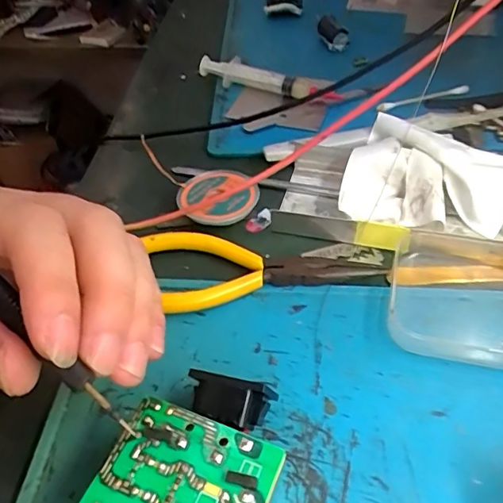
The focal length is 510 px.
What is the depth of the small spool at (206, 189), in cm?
29.0
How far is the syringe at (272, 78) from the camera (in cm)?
37.3
